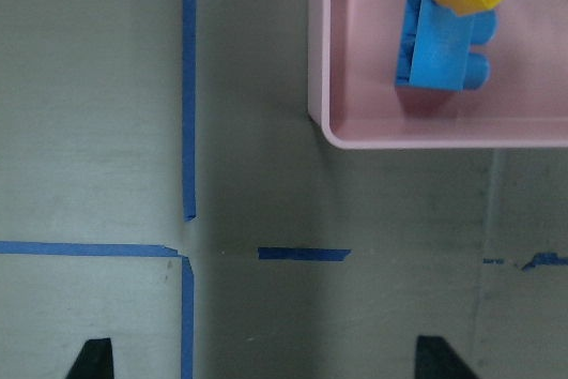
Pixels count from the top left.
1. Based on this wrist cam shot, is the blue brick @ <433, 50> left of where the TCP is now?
no
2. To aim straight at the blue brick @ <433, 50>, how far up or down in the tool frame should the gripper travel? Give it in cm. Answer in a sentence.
Jog 11 cm up.
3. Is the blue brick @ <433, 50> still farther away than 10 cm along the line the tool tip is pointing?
yes
